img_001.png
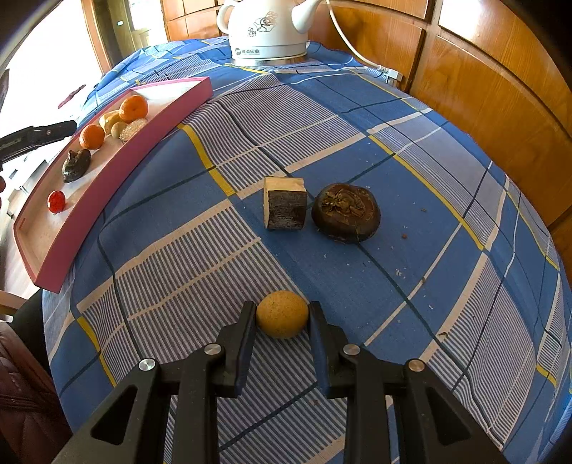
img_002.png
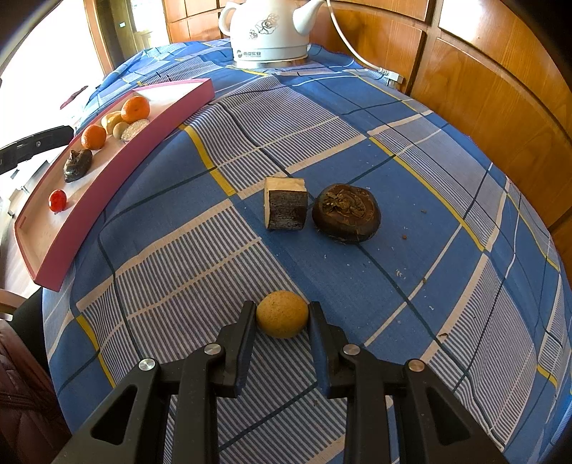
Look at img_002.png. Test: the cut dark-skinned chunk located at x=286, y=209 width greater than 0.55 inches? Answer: yes
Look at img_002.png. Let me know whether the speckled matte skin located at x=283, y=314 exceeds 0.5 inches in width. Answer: yes
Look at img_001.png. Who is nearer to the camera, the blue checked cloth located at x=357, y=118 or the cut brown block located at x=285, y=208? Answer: That's the cut brown block.
